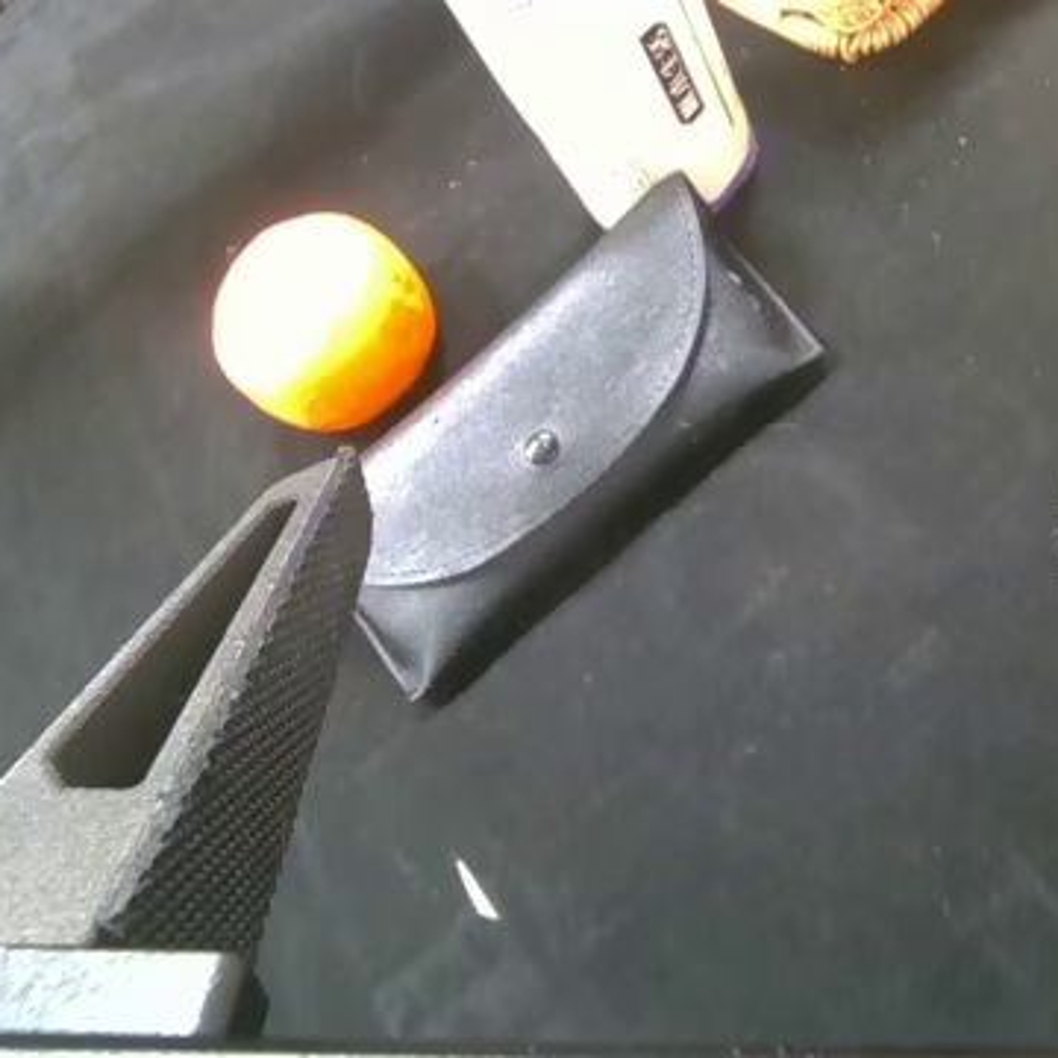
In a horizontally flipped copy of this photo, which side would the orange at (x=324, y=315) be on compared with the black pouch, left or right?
Right

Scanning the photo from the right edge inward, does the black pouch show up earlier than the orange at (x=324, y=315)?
Yes

